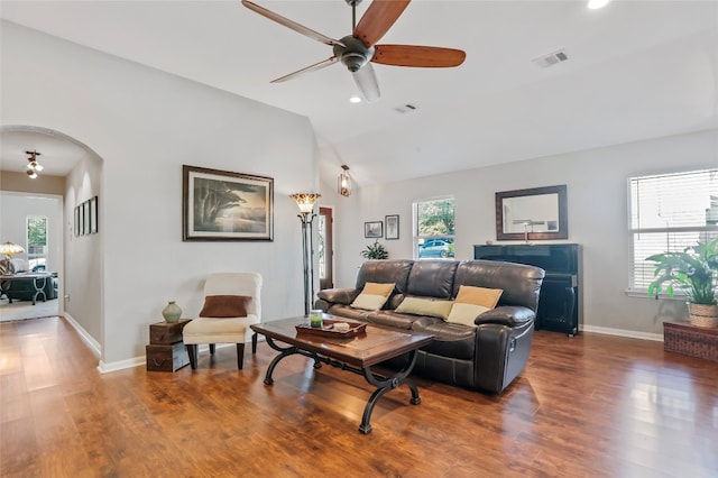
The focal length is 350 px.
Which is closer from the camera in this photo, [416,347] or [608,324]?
[416,347]

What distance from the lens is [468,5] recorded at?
270cm

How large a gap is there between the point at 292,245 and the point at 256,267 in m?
0.64

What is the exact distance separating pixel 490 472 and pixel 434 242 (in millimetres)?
4979

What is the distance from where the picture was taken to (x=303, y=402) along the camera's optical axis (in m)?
2.76

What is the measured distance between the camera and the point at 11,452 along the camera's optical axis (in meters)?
2.13

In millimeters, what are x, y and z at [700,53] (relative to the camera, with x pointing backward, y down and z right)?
(-3258, -1712, 3150)

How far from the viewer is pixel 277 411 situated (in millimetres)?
2615

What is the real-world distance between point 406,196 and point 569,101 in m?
3.35

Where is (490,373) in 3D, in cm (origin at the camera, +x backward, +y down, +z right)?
(-276, 105, 103)

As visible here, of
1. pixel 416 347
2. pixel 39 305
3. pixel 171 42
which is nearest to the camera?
pixel 416 347

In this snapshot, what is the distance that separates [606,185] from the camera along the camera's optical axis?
187 inches

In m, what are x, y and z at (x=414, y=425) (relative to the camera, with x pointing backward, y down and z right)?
(-2.37, 1.25, 0.37)

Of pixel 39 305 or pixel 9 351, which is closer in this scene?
pixel 9 351

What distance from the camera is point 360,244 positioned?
7840mm

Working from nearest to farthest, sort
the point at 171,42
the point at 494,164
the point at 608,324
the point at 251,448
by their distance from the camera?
the point at 251,448 → the point at 171,42 → the point at 608,324 → the point at 494,164

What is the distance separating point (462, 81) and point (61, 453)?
4659 mm

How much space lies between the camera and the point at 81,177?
5125 mm

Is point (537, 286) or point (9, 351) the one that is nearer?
point (537, 286)

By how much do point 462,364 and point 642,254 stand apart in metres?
3.38

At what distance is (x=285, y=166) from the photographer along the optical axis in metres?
5.00

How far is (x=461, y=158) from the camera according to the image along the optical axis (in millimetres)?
5875

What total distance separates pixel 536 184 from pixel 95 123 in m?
5.62
